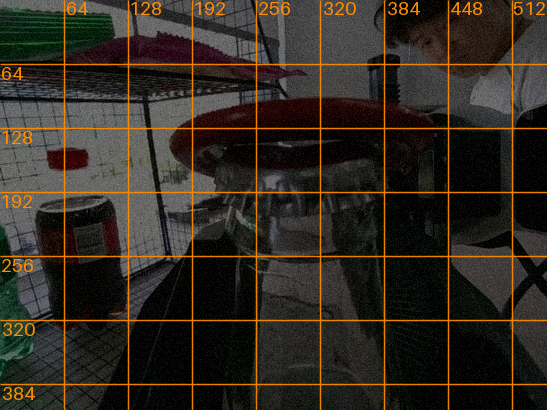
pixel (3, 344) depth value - 9.4 inches
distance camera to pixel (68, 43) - 5.3 inches
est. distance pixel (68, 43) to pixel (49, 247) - 7.5 inches
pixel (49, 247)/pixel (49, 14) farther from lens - pixel (49, 247)
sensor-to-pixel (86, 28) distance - 5.4 inches
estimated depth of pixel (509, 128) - 5.0 inches
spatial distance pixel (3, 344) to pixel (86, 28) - 9.2 inches
